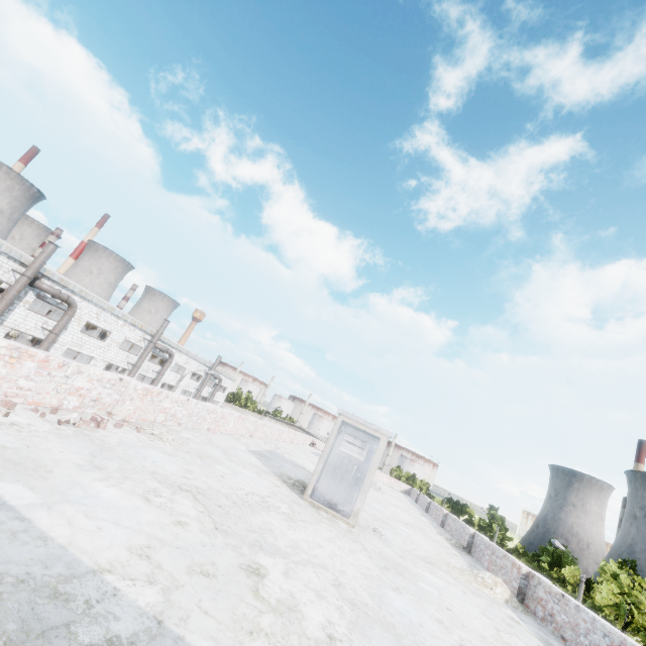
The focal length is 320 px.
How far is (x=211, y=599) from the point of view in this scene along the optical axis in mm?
2711

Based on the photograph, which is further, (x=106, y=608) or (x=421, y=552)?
(x=421, y=552)

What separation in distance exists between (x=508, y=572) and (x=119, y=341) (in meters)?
32.9

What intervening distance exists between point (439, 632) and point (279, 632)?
2.83 meters

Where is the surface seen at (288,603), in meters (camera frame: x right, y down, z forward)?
(-0.35, 2.78, 3.20)

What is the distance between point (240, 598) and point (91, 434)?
3776mm

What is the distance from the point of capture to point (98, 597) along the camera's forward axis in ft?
7.15

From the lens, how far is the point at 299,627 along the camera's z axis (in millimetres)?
2910

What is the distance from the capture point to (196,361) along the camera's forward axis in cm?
4319

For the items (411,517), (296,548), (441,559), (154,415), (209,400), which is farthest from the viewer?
(209,400)

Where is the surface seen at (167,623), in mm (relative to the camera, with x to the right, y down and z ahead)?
(-1083, 2085, 2242)

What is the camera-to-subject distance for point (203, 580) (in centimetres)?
289

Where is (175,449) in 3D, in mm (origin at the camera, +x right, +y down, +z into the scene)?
(-3049, 2612, 6660)

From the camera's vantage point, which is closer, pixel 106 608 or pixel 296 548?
pixel 106 608

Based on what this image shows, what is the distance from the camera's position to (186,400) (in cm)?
905

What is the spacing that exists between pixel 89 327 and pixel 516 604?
1996 inches

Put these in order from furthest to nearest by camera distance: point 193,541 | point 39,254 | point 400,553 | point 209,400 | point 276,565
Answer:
point 209,400
point 39,254
point 400,553
point 276,565
point 193,541

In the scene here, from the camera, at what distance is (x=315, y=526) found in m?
6.16

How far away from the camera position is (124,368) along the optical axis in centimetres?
3250

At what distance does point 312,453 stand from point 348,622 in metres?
20.5

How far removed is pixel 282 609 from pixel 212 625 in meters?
0.88

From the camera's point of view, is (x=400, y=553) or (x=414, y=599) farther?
(x=400, y=553)

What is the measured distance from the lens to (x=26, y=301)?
2219cm
